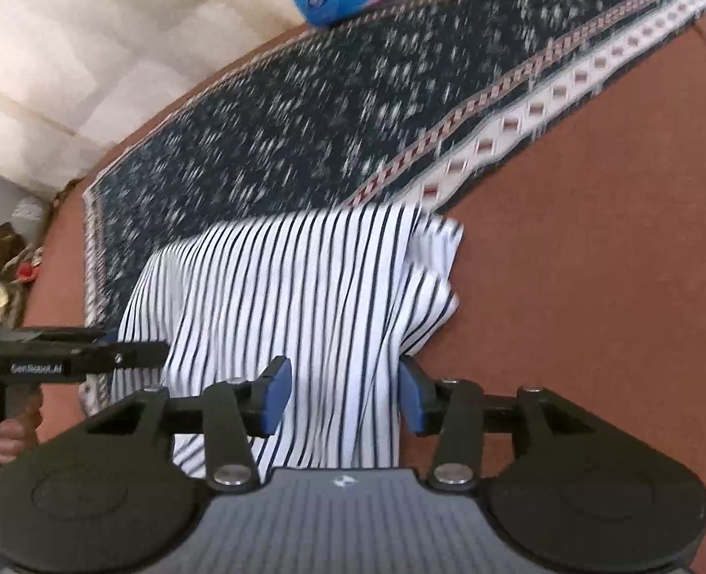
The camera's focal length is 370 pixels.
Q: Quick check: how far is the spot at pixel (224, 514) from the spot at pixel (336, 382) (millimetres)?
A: 114 mm
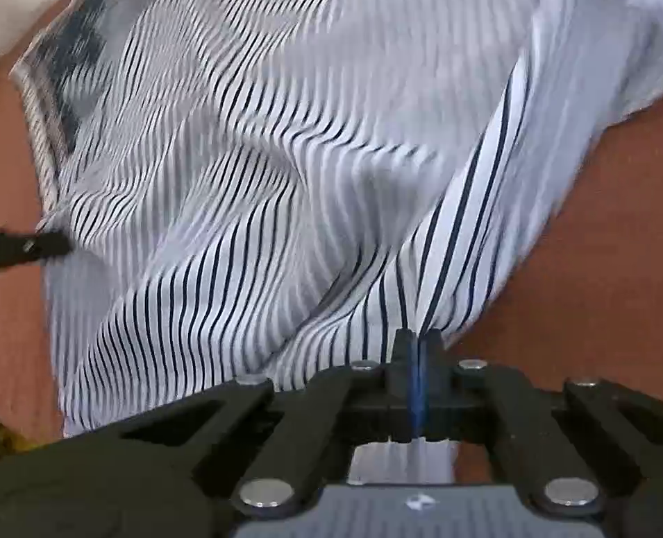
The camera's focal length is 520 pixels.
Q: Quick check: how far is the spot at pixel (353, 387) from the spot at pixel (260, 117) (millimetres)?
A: 168 mm
